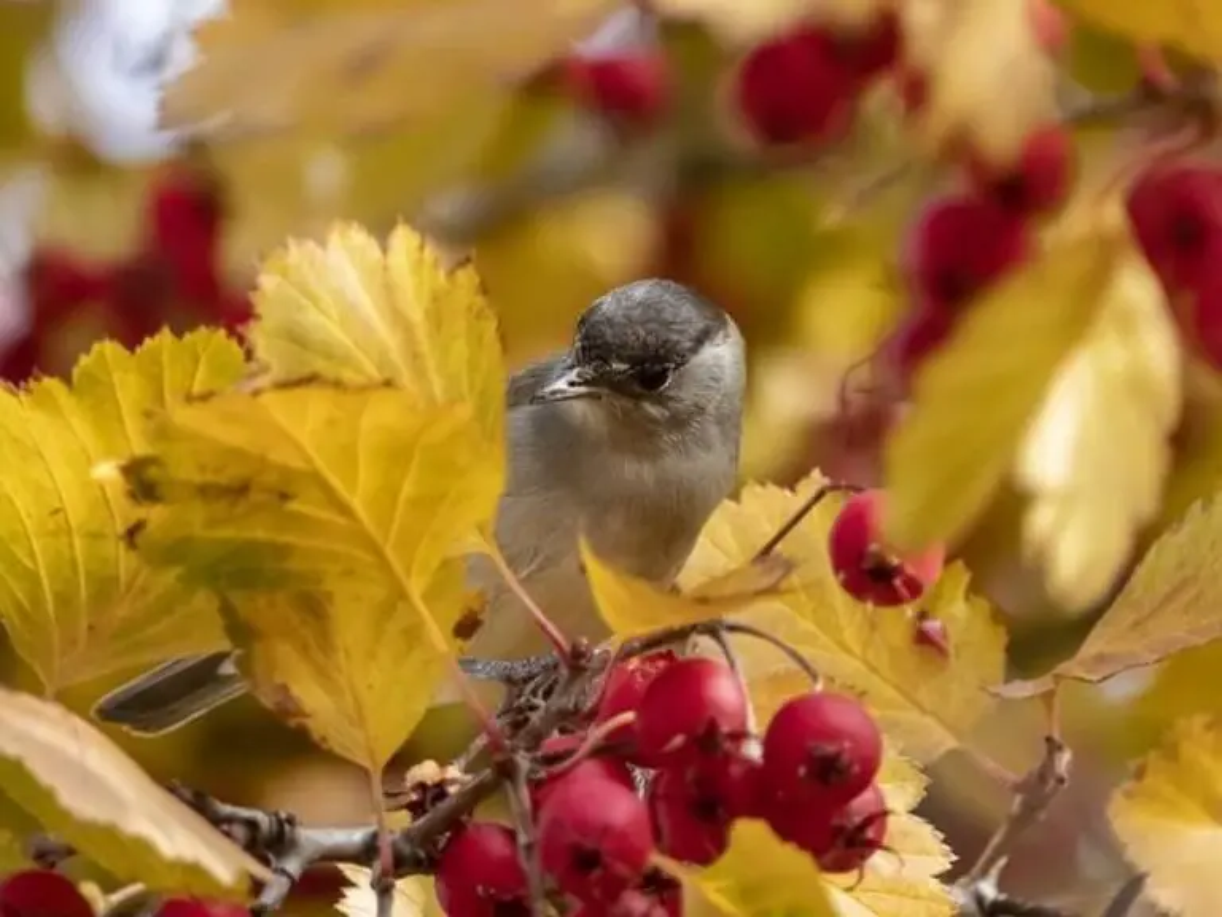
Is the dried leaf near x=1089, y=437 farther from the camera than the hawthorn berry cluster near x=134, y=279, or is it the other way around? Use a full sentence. Of the dried leaf near x=1089, y=437 and the hawthorn berry cluster near x=134, y=279, the one farther from the camera is the hawthorn berry cluster.
